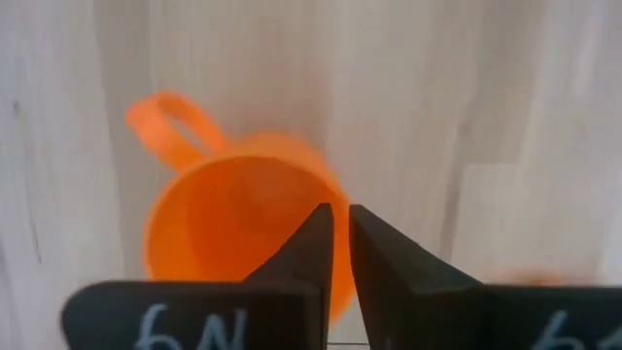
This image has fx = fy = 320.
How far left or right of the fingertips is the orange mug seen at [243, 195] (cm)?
5.0 centimeters left
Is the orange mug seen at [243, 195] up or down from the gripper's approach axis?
down
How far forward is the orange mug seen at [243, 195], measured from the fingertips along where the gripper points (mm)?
74 millimeters
